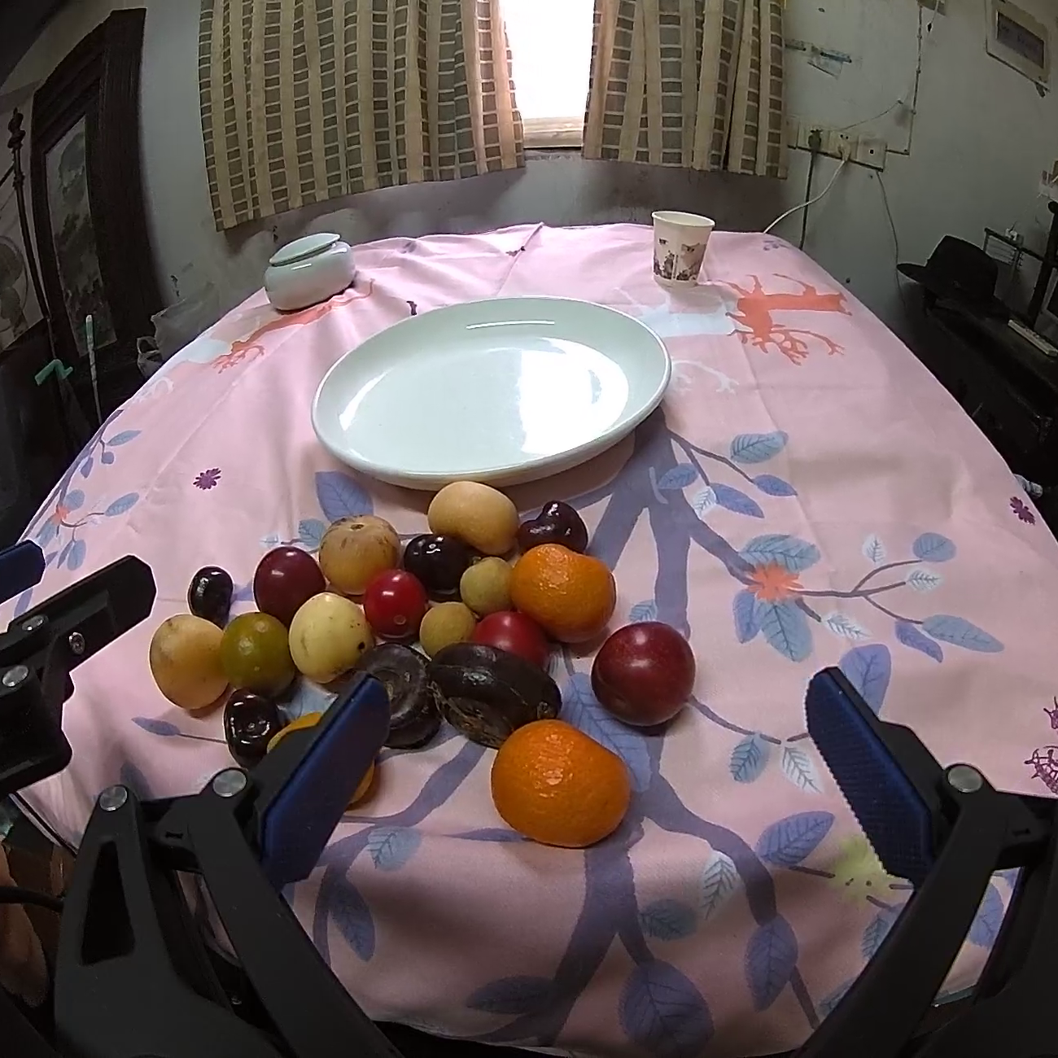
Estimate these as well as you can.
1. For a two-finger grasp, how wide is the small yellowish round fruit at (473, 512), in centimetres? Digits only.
2.9
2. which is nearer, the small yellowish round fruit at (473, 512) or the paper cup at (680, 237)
small yellowish round fruit
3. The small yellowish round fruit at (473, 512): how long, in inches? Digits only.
1.7
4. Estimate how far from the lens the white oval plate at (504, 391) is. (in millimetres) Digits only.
355
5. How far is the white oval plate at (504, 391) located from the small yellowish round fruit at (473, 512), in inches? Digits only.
6.2
